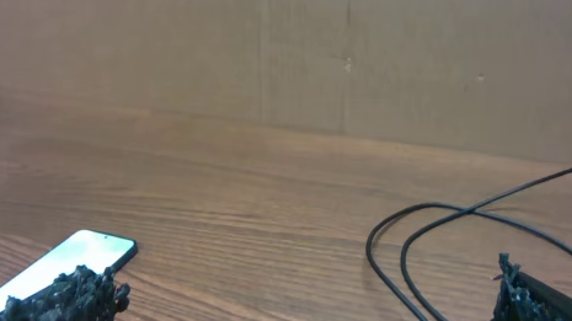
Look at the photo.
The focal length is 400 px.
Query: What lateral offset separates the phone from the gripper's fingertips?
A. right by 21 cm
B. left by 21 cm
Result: B
